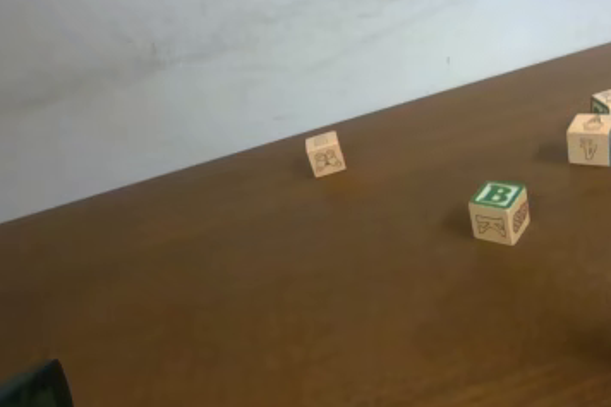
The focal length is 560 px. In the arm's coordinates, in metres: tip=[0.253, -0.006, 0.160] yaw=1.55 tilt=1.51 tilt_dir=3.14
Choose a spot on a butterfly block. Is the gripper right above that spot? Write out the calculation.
Butterfly block: pixel (502, 201)
Where the gripper would land: below the picture
Offset right in the picture ≈ 0.069 m
Offset up in the picture ≈ 0.253 m
Picture right, in the arm's axes = (cos(yaw), sin(yaw)) = (cos(1.55), sin(1.55)) = (0.021, 1.000)
Picture up, in the arm's axes = (-sin(yaw), cos(yaw)) = (-1.000, 0.021)
Move = offset right × picture right + offset up × picture up = 0.069 × (0.021, 1.000) + 0.253 × (-1.000, 0.021) = (-0.252, 0.074) m
Target = tip + move = (0.253, -0.006) + (-0.252, 0.074) = (0.001, 0.068) m
Length of the move = √((-0.252)² + 0.074²) = 0.263 m
Lined up (within 0.02 m)? 0.263 ≥ 0.02, so no
